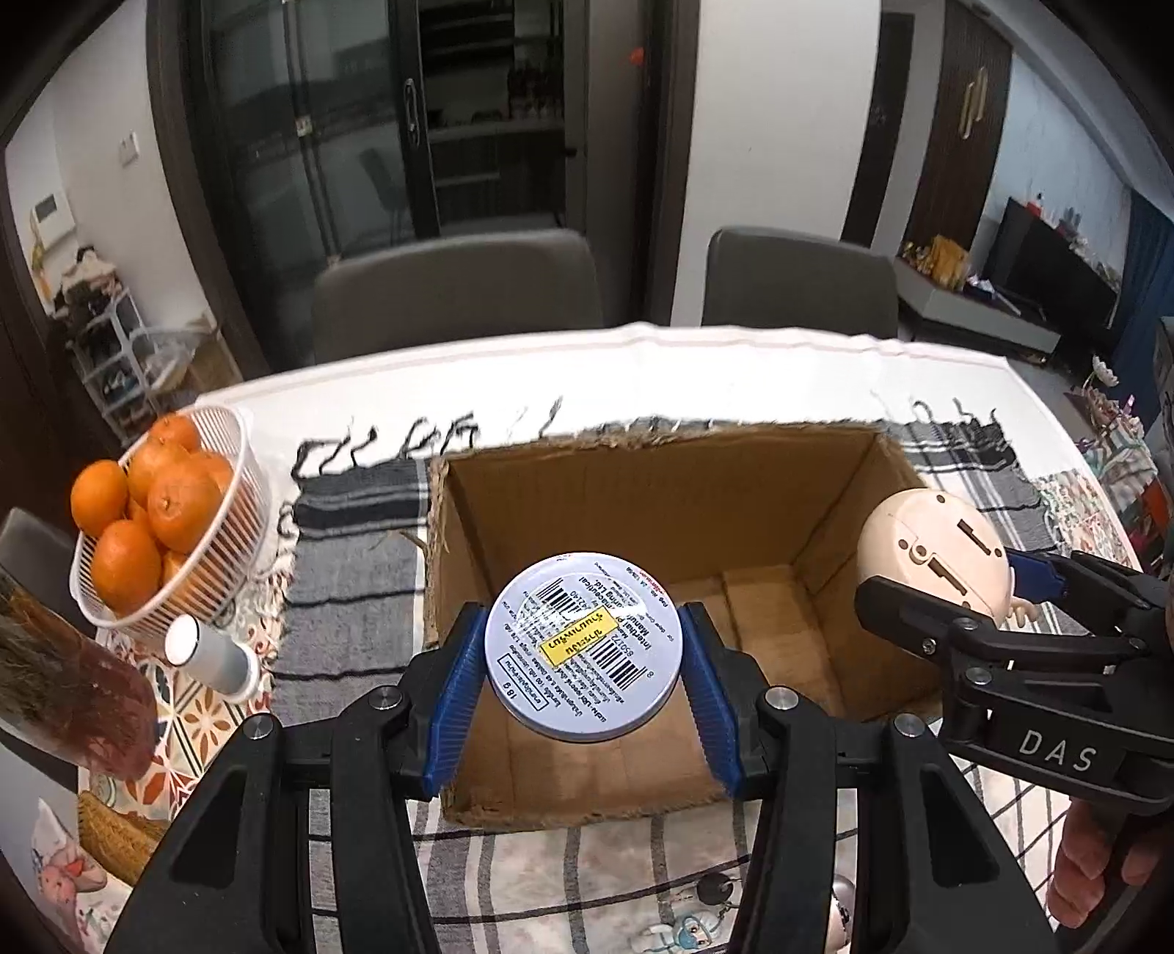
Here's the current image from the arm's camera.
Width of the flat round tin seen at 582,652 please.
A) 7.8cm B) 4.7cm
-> B) 4.7cm
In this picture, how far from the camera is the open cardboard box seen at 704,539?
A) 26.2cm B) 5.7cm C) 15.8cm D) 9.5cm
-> A) 26.2cm
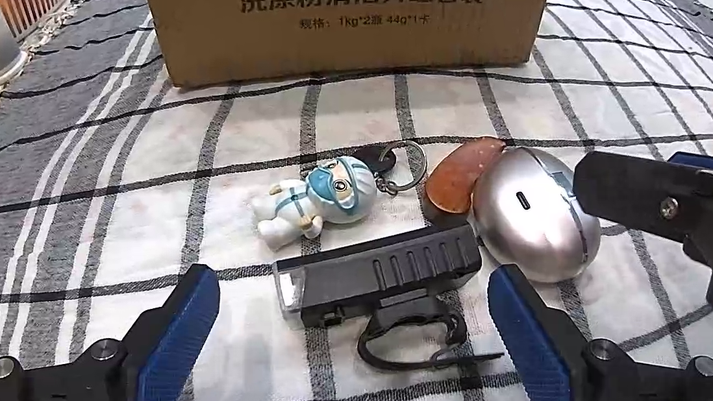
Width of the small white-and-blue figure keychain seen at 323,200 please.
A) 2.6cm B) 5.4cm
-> A) 2.6cm
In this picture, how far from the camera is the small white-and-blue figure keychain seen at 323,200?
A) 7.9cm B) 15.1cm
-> B) 15.1cm
